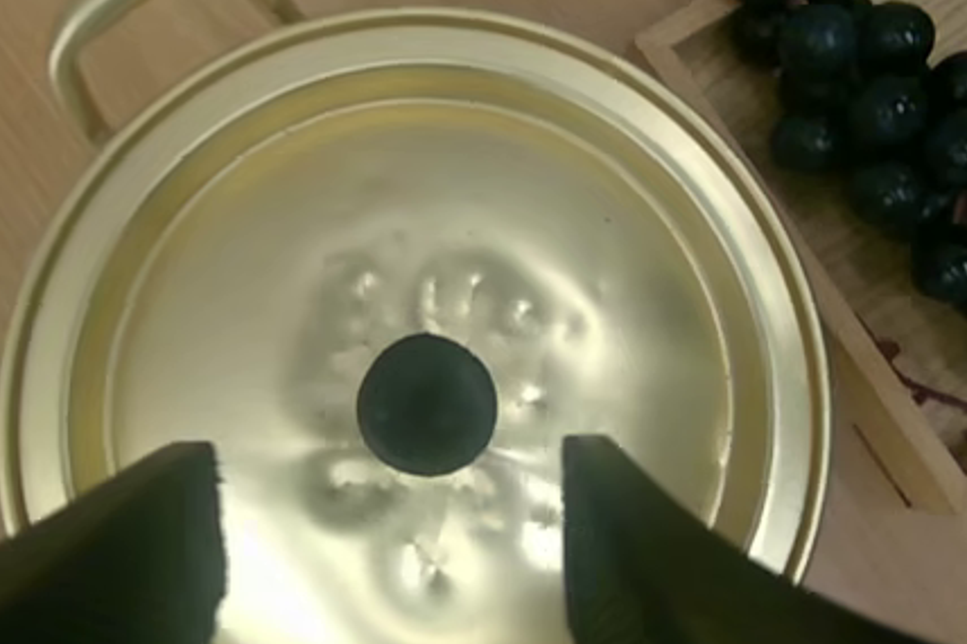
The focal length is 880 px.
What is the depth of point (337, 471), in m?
0.178
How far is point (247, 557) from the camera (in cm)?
17.7
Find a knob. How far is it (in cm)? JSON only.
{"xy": [425, 403], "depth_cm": 15.7}
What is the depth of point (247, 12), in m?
0.273
